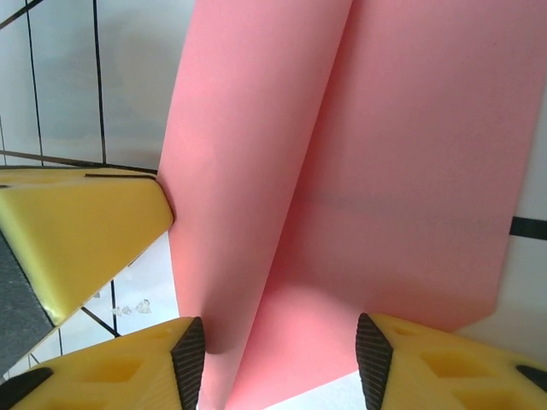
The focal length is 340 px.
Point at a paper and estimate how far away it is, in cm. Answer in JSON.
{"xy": [396, 226], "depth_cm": 8.6}
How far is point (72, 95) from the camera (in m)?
0.20
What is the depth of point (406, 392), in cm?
6.1
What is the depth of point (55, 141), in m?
0.22
